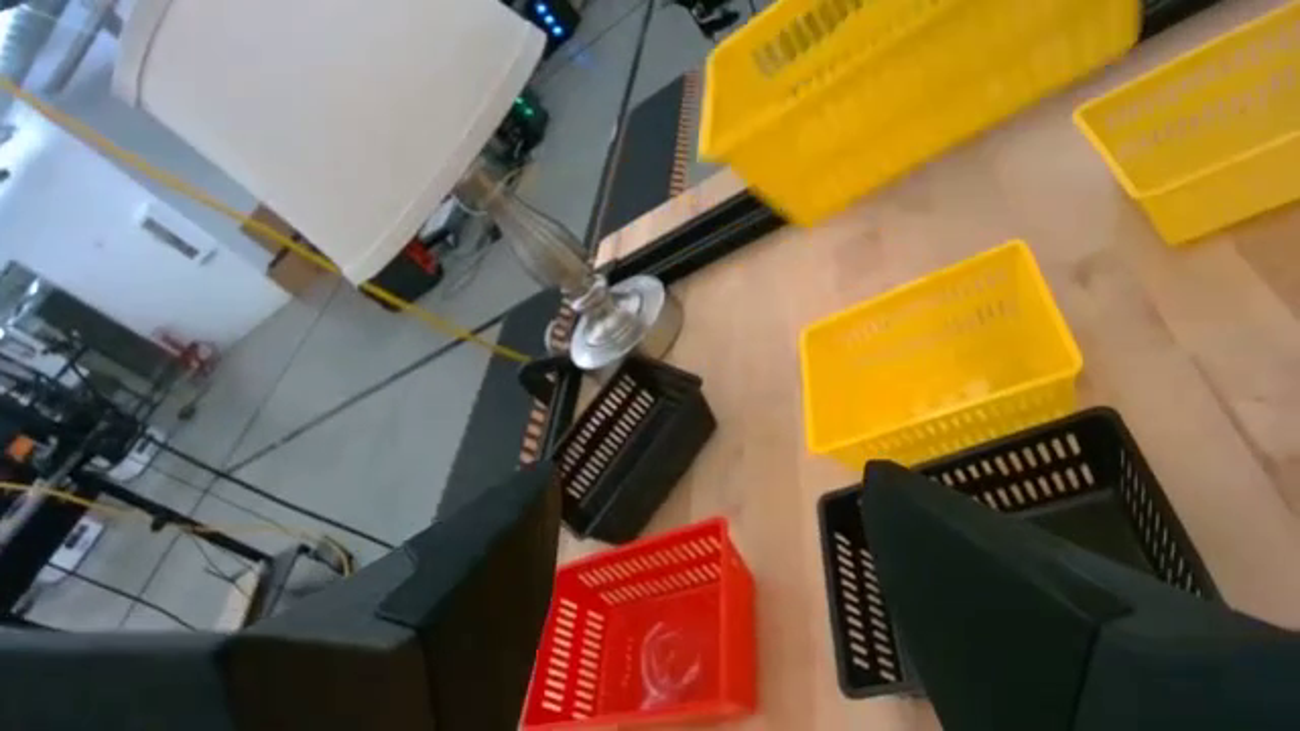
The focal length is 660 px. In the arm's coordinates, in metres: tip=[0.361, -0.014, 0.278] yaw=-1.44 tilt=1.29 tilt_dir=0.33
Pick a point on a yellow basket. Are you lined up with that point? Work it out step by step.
Yellow basket: at (941, 366)
Going straight down, the gripper lands: below the image
Error right in the image ≈ 0.036 m
Error up in the image ≈ 0.272 m
Image right, in the arm's axes = (cos(yaw), sin(yaw)) = (cos(-1.44), sin(-1.44)) = (0.130, -0.991)
Image up, in the arm's axes = (-sin(yaw), cos(yaw)) = (0.991, 0.130)
Move = error right × image right + error up × image up = 0.036 × (0.130, -0.991) + 0.272 × (0.991, 0.130) = (0.274, 0.000) m
New position = tip + move = (0.361, -0.014) + (0.274, 0.000) = (0.635, -0.014) m
Length of the move = √(0.274² + 0.000²) = 0.274 m
Lined up (within 0.02 m)? 0.274 ≥ 0.02, so no
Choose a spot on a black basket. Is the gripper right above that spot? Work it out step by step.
Black basket: at (657, 449)
Going straight down, the gripper lands: below the image
Error right in the image ≈ -0.176 m
Error up in the image ≈ 0.285 m
Image right, in the arm's axes = (cos(yaw), sin(yaw)) = (cos(-1.44), sin(-1.44)) = (0.130, -0.991)
Image up, in the arm's axes = (-sin(yaw), cos(yaw)) = (0.991, 0.130)
Move = error right × image right + error up × image up = -0.176 × (0.130, -0.991) + 0.285 × (0.991, 0.130) = (0.260, 0.211) m
New position = tip + move = (0.361, -0.014) + (0.260, 0.211) = (0.621, 0.197) m
Length of the move = √(0.260² + 0.211²) = 0.335 m
Lined up (within 0.02 m)? 0.335 ≥ 0.02, so no
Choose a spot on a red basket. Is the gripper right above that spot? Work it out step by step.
Red basket: at (646, 658)
Going straight down, the gripper lands: below the image
Error right in the image ≈ -0.218 m
Error up in the image ≈ 0.149 m
Image right, in the arm's axes = (cos(yaw), sin(yaw)) = (cos(-1.44), sin(-1.44)) = (0.130, -0.991)
Image up, in the arm's axes = (-sin(yaw), cos(yaw)) = (0.991, 0.130)
Move = error right × image right + error up × image up = -0.218 × (0.130, -0.991) + 0.149 × (0.991, 0.130) = (0.119, 0.235) m
New position = tip + move = (0.361, -0.014) + (0.119, 0.235) = (0.480, 0.221) m
Length of the move = √(0.119² + 0.235²) = 0.263 m
Lined up (within 0.02 m)? 0.263 ≥ 0.02, so no
